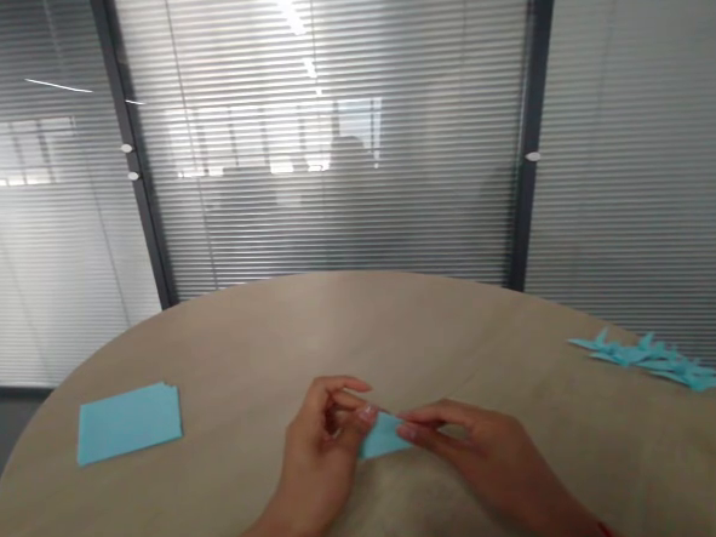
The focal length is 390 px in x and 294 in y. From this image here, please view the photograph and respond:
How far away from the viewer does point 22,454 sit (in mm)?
411

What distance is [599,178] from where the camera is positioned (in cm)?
113.7

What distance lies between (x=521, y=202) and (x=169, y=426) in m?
1.073

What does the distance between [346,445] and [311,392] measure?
0.052m

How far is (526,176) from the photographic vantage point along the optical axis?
3.643 ft

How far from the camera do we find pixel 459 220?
200.1 cm

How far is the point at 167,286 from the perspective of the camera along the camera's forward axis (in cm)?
125.7

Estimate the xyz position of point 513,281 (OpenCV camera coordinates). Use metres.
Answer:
(0.465, 0.040, 1.296)

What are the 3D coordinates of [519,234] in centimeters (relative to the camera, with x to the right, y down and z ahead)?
(45.7, -14.1, 120.3)

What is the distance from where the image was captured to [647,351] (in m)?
0.646

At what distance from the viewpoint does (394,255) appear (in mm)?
2044

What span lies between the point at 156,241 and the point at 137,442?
910 millimetres

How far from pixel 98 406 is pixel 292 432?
1.073ft

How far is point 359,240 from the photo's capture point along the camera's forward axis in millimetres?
2055

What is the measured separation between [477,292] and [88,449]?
27.78 inches

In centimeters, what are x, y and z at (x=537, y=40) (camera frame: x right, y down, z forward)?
(44.5, -75.1, 93.7)

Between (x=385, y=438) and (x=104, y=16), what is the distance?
131.8 cm

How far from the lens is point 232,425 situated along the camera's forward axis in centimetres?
47.9
